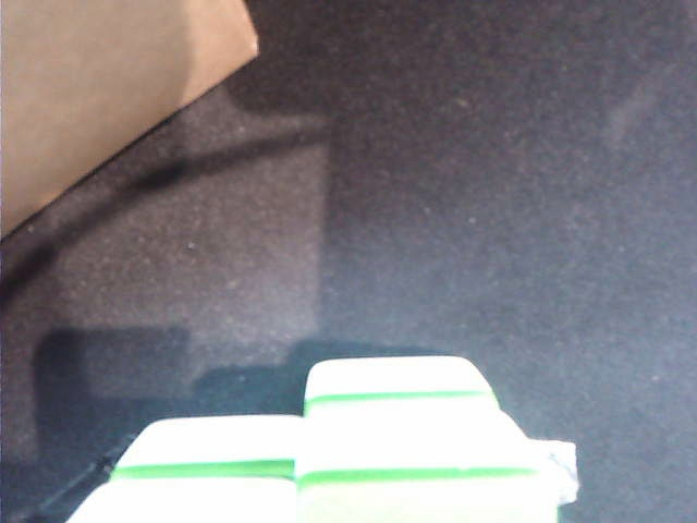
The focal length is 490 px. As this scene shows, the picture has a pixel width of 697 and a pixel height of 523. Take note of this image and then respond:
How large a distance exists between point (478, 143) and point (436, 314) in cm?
3.5

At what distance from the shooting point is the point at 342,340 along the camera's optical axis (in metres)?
0.10

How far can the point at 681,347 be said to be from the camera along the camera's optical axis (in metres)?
0.11

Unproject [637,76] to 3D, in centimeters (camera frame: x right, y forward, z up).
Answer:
(5.4, 9.6, 3.6)

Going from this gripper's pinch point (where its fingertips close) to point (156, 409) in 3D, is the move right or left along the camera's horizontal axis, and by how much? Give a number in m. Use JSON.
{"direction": "left", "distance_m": 0.033}

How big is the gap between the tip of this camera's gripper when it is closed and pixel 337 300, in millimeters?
31

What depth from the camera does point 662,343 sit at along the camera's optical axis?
0.346 ft

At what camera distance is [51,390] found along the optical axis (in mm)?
101

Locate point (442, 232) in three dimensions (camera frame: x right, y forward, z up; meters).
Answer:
(0.017, 0.100, 0.006)

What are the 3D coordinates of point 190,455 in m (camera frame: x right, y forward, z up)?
(-0.025, 0.074, -0.029)

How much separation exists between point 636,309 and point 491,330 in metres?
0.03

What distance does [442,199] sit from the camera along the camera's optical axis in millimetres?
98

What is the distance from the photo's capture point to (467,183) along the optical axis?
0.322 ft

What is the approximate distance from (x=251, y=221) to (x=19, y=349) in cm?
5.3

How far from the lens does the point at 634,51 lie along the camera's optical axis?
0.10 meters

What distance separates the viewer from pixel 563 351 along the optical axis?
10.5 cm

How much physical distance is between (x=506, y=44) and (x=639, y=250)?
0.05 m

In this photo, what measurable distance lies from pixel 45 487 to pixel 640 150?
0.14m

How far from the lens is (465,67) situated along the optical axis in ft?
0.31

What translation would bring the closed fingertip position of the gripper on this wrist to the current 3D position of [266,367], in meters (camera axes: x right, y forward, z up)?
(-0.010, 0.008, 0.016)

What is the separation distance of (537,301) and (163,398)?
80 millimetres
